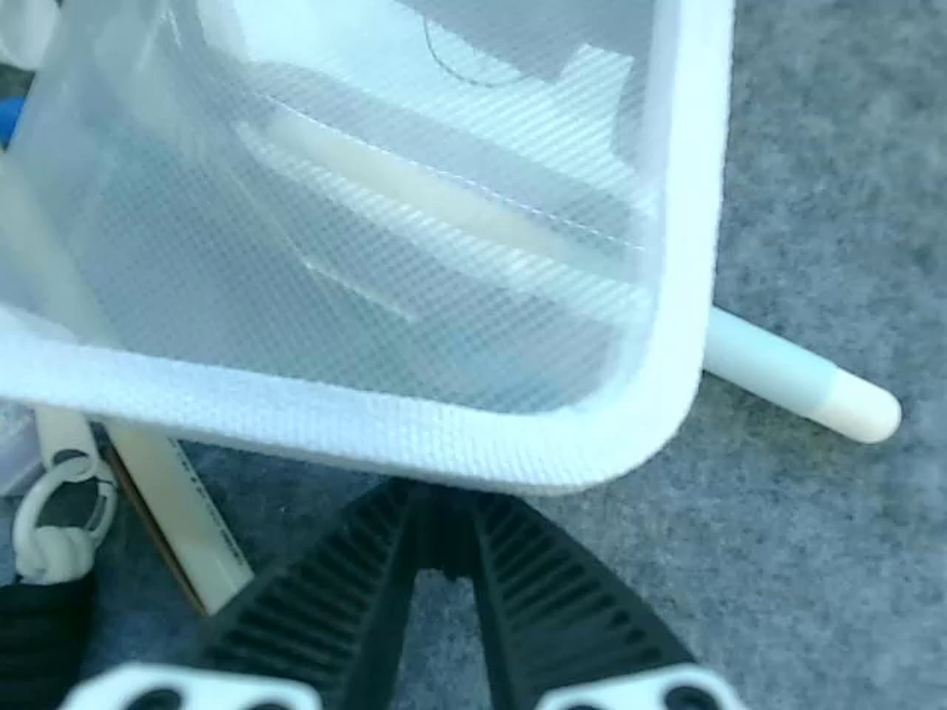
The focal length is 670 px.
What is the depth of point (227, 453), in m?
0.142
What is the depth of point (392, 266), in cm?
12.7
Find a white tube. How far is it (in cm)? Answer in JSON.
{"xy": [747, 355], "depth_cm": 12.7}
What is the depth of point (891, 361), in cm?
13.5
